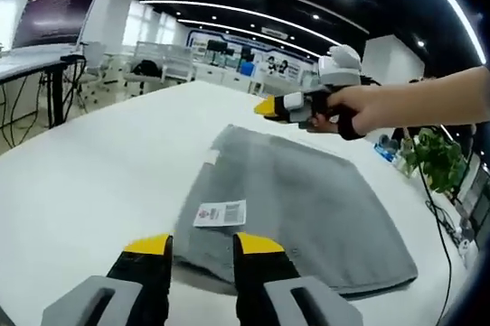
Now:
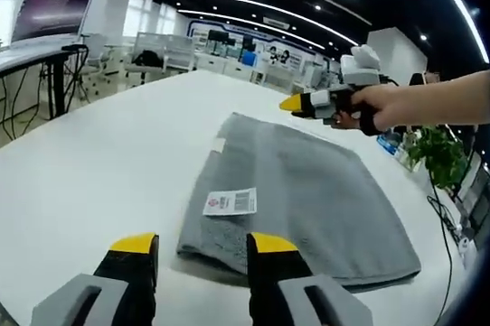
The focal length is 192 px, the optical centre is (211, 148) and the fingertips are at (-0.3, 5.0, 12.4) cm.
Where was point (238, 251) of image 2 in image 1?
[226, 261]
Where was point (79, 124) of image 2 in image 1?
[77, 132]
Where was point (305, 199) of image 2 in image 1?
[297, 209]
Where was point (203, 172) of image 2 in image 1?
[195, 184]
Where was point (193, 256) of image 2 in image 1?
[183, 266]
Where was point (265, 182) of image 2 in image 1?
[257, 194]
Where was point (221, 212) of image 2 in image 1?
[211, 223]
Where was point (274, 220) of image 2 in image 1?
[264, 231]
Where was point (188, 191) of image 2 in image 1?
[180, 203]
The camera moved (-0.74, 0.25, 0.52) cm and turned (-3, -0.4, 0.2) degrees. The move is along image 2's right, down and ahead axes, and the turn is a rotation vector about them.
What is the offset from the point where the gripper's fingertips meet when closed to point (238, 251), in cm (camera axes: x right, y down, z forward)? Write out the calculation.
In image 1: (226, 261)
Lens distortion: noticeable, but triangulation still works here
Corrected for the turn = (226, 261) rotated by (3, 0.4, -0.2) degrees = (227, 248)
Parallax in x = 227 - 238 = -11 px
Pixels from centre = 227 - 211 = 16 px
Depth = (focal length * move right - pixels from centre * move ahead) / parallax = (192 * (-0.74) - 16 * 0.52) / (-11) = (-142.08 - 8.32) / (-11) = -150.4 / (-11) = 13.7 cm
Right of the camera ~ 2.1 cm
Down from the camera ~ 8.3 cm
Offset = (right, down, depth) - fingertips = (2.1, 8.3, 13.7) - (-0.3, 5.0, 12.4) = (2.4, 3.3, 1.3) cm
Is that point where the fingertips would close? no
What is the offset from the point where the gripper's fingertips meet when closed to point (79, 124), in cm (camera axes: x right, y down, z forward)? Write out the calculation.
In image 1: (77, 132)
Lens distortion: too large to triangulate
Estimated depth ~ 25.5 cm
Right of the camera ~ -21.4 cm
Down from the camera ~ -4.0 cm
Offset = (right, down, depth) - fingertips = (-21.4, -4.0, 25.5) - (-0.3, 5.0, 12.4) = (-21.1, -9.0, 13.1) cm
Is that point where the fingertips would close? no
